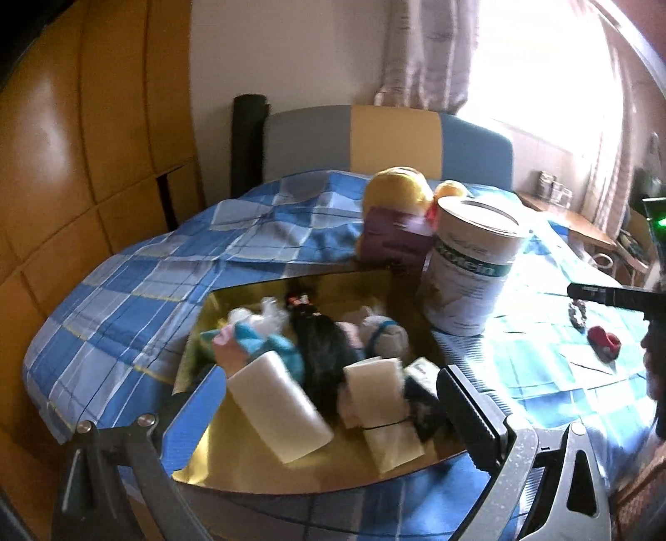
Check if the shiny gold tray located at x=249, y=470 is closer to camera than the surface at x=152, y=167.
Yes.
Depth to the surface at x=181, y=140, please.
100.8 centimetres.
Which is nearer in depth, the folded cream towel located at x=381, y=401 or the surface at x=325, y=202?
The folded cream towel located at x=381, y=401.
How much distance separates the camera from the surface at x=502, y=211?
29.4 centimetres.
